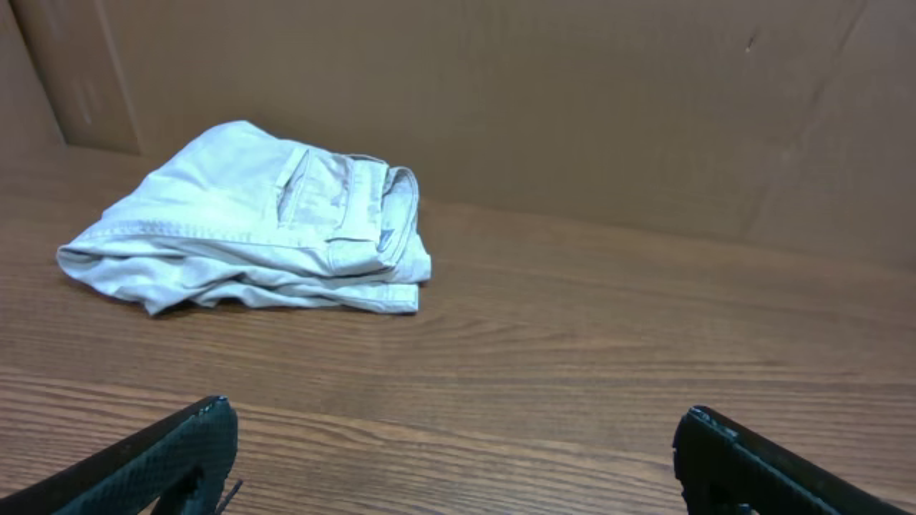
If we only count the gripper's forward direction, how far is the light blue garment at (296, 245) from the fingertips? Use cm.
Still 27.9 cm.
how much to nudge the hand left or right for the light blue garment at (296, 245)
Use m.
Roughly 0.134 m to the left.
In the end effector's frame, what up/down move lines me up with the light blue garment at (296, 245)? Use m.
Move 0.087 m down.
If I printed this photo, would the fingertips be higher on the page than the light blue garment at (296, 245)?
No.
